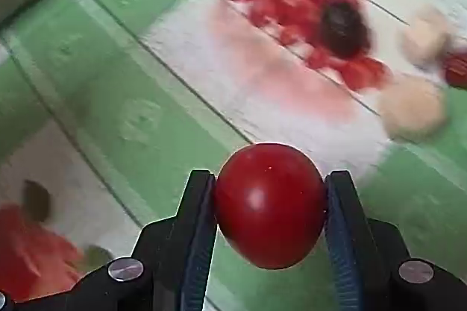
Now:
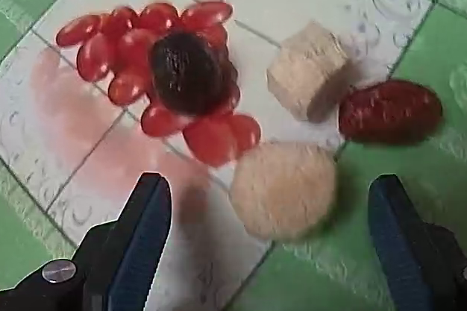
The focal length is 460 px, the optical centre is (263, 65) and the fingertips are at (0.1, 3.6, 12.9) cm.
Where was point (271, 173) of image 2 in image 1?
[408, 92]
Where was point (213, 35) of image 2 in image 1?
[356, 6]
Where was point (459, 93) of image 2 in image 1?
out of view
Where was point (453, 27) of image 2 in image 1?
out of view
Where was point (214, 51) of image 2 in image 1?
[360, 16]
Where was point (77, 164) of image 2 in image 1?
[250, 84]
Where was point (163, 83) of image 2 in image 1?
[330, 31]
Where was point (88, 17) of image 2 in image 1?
out of view
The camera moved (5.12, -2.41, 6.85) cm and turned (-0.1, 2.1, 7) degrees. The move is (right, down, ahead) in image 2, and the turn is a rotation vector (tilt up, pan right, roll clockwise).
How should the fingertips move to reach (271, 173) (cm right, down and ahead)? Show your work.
In image 1: (408, 92)
Lens distortion: small
With the camera's turn undone = (408, 92) rotated by (0.1, -2.1, -7) degrees = (392, 74)
Parallax in x = 392 - 271 = 121 px
Pixels from centre = 392 - 263 = 129 px
Depth = (focal length × move right - pixels from centre × move ahead) / parallax = (460 × 5.12 - 129 × 6.85) / 121 = (2355.2 - 883.65) / 121 = 1471.55 / 121 = 12.2 cm
Right of the camera = (x - centre x) × depth / focal length = (271 - 263) × 12.2 / 460 = 0.2 cm
Down from the camera = (y - centre y) × depth / focal length = (173 - 65) × 12.2 / 460 = 2.9 cm
Offset = (right, down, depth) - fingertips = (0.2, 2.9, 12.2) - (0.1, 3.6, 12.9) = (0.1, -0.7, -0.7) cm
If I closed now, would that point be between the fingertips? yes
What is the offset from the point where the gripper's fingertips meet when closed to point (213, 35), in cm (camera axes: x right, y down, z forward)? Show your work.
In image 1: (356, 6)
Lens distortion: small
With the camera's turn undone = (356, 6) rotated by (0.1, -2.1, -7) degrees = (331, -4)
Parallax in x = 331 - 213 = 118 px
Pixels from centre = 331 - 263 = 68 px
Depth = (focal length × move right - pixels from centre × move ahead) / parallax = (460 × 5.12 - 68 × 6.85) / 118 = (2355.2 - 465.8) / 118 = 1889.4 / 118 = 16.0 cm
Right of the camera = (x - centre x) × depth / focal length = (213 - 263) × 16.0 / 460 = -1.7 cm
Down from the camera = (y - centre y) × depth / focal length = (35 - 65) × 16.0 / 460 = -1.0 cm
Offset = (right, down, depth) - fingertips = (-1.7, -1.0, 16.0) - (0.1, 3.6, 12.9) = (-1.8, -4.6, 3.1) cm
If I closed now, would that point be between the fingertips? no
